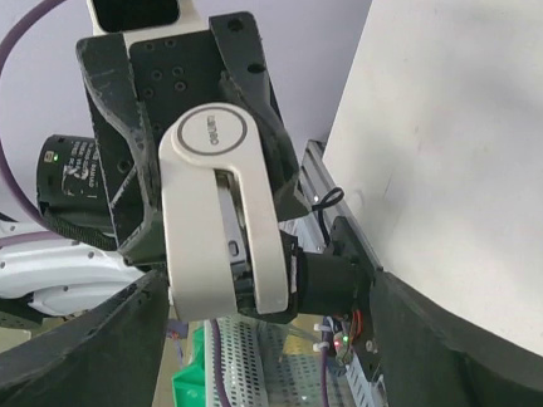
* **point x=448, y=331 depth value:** 9.5 centimetres
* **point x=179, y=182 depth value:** 13.4 centimetres
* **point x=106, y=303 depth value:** 11.0 centimetres
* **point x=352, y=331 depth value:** 47.5 centimetres
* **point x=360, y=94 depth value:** 58.4 centimetres
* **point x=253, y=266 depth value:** 12.6 centimetres
